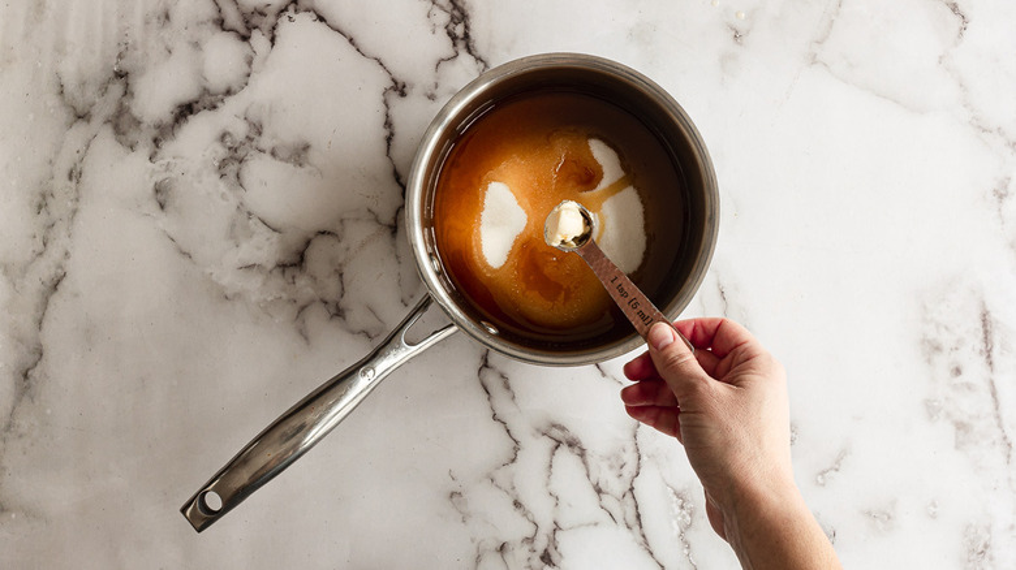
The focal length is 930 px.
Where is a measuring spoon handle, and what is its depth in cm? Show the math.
Location: (625, 292)
Edges: (581, 246), (693, 352)
Size in pixels = √((693 − 581)² + (352 − 246)²) = 154 px
Actual size ≈ 8.4 cm
Distance = focal length × actual size ÷ size in pixels = 930 × 8.4 ÷ 154 = 50.7 cm
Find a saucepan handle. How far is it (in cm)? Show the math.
Location: (305, 423)
Edges: (188, 519), (453, 324)
Size in pixels = √((453 − 188)² + (519 − 324)²) = 329 px
Actual size ≈ 18.5 cm
Distance = focal length × actual size ÷ size in pixels = 930 × 18.5 ÷ 329 = 52.3 cm
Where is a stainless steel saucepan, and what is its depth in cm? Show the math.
Location: (439, 284)
Edges: (189, 518), (670, 96)
Size in pixels = √((670 − 189)² + (518 − 96)²) = 640 px
Actual size ≈ 36.0 cm
Distance = focal length × actual size ÷ size in pixels = 930 × 36.0 ÷ 640 = 52.3 cm
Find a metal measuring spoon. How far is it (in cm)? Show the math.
Location: (616, 283)
Edges: (554, 207), (693, 352)
Size in pixels = √((693 − 554)² + (352 − 207)²) = 201 px
Actual size ≈ 11.4 cm
Distance = focal length × actual size ÷ size in pixels = 930 × 11.4 ÷ 201 = 52.7 cm
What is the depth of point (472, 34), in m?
0.604
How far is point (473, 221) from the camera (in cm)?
55.7
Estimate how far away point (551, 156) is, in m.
0.559
